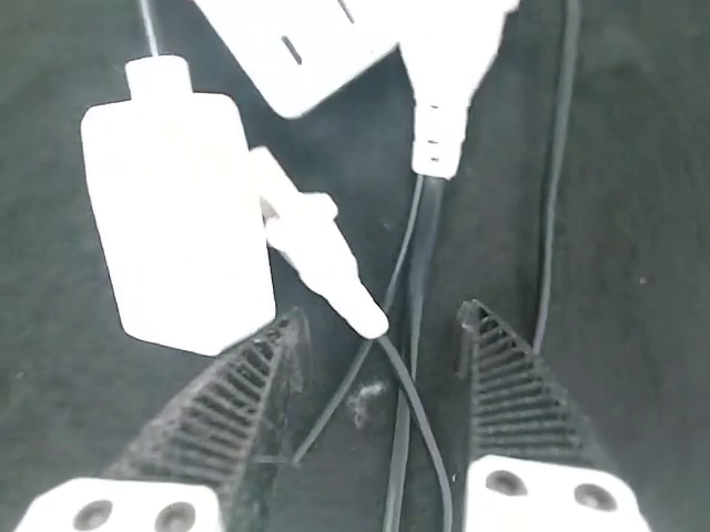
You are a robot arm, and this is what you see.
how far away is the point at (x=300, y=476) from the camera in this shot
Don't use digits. fifteen centimetres
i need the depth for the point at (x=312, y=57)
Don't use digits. nine centimetres
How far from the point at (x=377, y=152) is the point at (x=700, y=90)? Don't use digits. eight centimetres
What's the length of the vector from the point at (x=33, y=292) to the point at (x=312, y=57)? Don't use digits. nine centimetres
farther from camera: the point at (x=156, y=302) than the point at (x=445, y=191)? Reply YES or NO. NO
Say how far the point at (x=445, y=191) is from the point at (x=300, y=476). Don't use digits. nine centimetres
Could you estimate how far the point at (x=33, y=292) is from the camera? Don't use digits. twelve centimetres
